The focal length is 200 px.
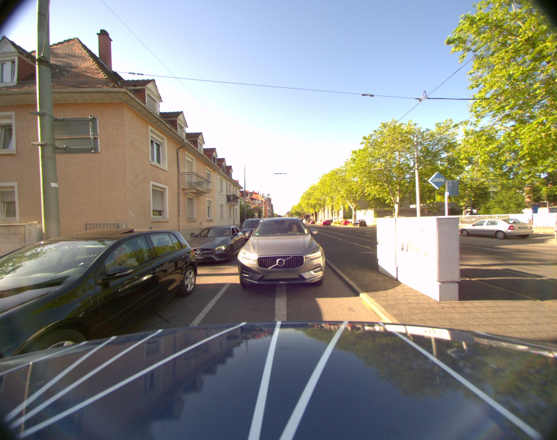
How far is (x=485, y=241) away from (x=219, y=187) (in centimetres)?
2391

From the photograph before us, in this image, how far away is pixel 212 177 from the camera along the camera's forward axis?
21.2 m

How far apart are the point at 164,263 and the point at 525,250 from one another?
1386 centimetres

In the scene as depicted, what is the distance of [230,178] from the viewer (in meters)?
26.6

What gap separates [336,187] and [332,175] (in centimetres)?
316

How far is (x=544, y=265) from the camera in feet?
19.3

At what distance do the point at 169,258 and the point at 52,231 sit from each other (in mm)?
4922

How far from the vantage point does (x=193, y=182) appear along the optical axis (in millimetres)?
16756

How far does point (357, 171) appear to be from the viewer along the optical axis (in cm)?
2696

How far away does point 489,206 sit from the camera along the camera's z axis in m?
24.3

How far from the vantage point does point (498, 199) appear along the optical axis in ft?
69.9

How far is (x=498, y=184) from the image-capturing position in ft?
124

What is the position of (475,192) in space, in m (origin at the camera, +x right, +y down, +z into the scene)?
(43.90, -6.08, 43.95)

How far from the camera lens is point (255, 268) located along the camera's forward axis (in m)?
3.81

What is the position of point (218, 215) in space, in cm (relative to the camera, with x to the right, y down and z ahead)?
(-694, -44, 2286)

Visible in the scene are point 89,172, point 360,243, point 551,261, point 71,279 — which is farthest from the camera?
point 360,243

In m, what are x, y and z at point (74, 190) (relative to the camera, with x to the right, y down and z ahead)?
(-9.49, -1.35, 9.26)

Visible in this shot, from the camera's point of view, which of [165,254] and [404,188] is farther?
[404,188]

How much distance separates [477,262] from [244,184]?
3583 centimetres

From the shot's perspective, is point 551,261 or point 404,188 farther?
point 404,188

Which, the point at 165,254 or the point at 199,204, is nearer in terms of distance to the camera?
the point at 165,254

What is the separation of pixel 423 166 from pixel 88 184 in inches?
1329

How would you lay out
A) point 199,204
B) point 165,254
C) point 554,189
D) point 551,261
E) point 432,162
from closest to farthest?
point 165,254 → point 551,261 → point 199,204 → point 432,162 → point 554,189
